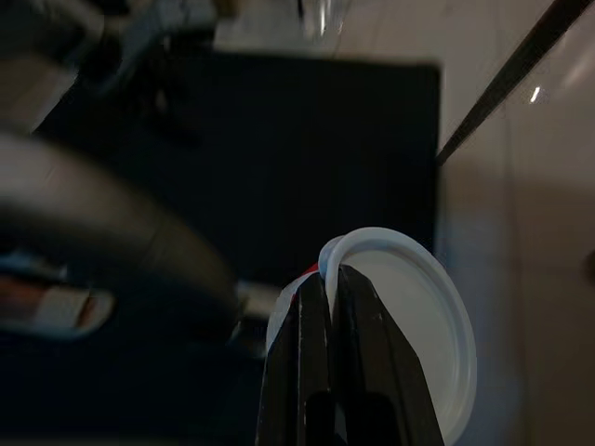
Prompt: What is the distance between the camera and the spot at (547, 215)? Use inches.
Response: The spot at (547, 215) sits about 35.2 inches away.

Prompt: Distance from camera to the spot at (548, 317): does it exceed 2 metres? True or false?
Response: false

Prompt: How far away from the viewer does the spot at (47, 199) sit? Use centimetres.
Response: About 29.1 centimetres from the camera.

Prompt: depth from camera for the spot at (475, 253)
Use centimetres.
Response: Approximately 87.4 centimetres.

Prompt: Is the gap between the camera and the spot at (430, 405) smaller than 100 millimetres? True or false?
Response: true

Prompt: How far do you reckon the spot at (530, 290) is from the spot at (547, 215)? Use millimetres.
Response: Around 189 millimetres, point to point.

